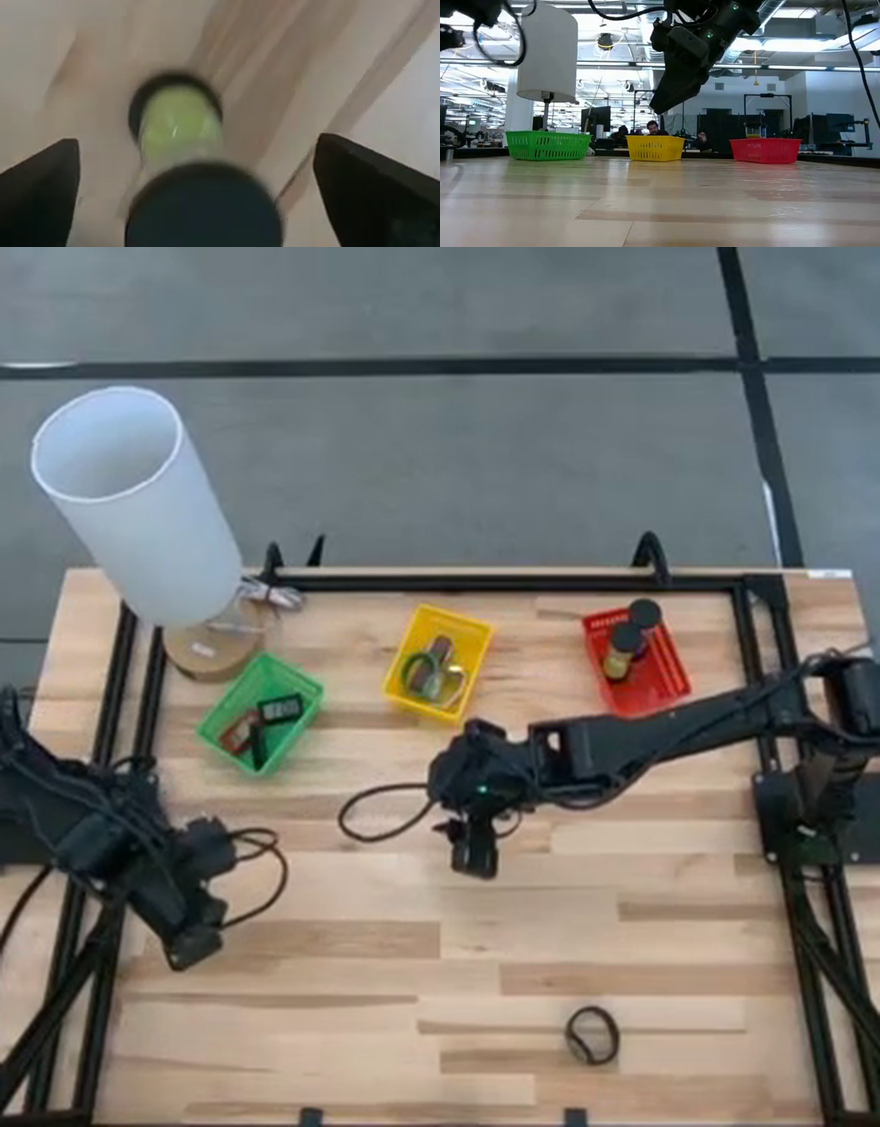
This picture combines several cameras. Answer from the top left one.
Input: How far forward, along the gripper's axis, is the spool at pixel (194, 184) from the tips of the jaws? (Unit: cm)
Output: Still 0.6 cm.
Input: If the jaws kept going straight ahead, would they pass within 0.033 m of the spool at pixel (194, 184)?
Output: Yes
